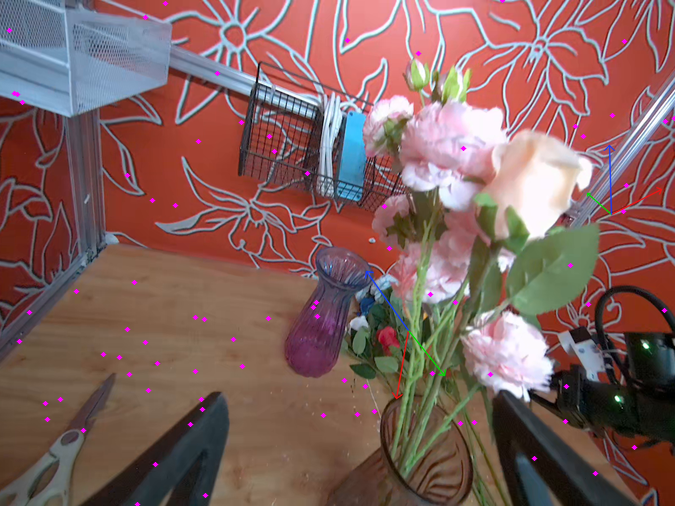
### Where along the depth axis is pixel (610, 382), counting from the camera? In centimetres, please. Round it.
That's 42cm.

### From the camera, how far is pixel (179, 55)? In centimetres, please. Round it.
About 50cm from the camera.

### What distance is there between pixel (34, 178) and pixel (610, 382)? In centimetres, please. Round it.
I get 97cm.

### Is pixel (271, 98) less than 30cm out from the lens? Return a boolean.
False

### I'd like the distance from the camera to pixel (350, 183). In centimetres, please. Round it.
53cm from the camera.

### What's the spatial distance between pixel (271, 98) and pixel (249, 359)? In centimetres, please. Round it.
About 45cm apart.

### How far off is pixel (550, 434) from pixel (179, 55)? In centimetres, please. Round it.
Around 65cm.

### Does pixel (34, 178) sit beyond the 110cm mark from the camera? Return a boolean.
False

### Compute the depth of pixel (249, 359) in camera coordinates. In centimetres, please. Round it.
54cm, roughly.

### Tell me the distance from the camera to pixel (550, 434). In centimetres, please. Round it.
It's roughly 7cm from the lens.

